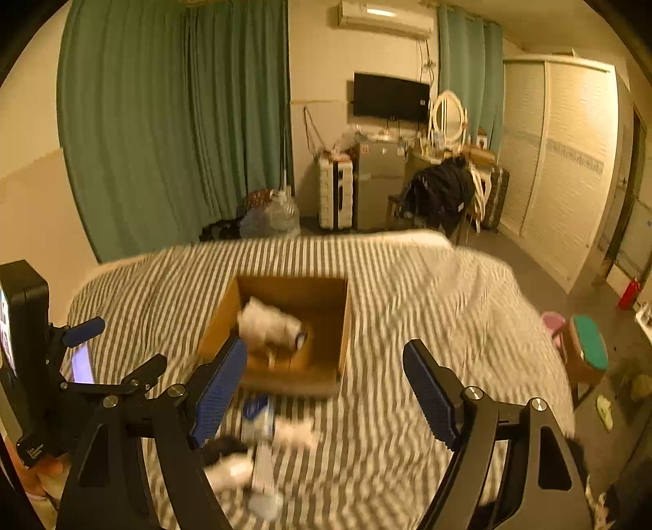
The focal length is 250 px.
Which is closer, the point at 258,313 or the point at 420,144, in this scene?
the point at 258,313

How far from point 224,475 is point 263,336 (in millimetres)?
248

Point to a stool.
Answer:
(587, 347)

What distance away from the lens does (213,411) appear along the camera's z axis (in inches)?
2.94

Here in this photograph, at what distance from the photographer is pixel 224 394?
86 millimetres

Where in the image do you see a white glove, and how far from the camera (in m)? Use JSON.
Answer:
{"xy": [267, 324], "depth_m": 0.426}

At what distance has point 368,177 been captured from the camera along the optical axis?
1922 millimetres

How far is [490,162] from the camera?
1787 millimetres

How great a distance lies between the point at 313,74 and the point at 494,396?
2426mm

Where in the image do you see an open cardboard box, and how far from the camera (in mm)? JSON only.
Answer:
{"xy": [344, 326], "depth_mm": 359}

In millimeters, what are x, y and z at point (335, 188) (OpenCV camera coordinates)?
(78, -669, 1915)

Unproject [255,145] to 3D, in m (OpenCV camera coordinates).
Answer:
(-0.671, -1.217, 2.111)

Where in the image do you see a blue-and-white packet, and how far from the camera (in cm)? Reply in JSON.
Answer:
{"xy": [257, 412], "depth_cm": 32.2}

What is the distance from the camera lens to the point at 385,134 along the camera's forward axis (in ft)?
6.585

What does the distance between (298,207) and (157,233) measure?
4.650ft

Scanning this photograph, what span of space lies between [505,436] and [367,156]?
2.040 meters

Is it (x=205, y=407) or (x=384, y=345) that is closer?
(x=205, y=407)

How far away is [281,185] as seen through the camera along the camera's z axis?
2329mm

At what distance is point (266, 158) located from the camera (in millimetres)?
2208

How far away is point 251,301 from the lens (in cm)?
45.7

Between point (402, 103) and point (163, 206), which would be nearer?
point (163, 206)

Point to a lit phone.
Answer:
(82, 363)
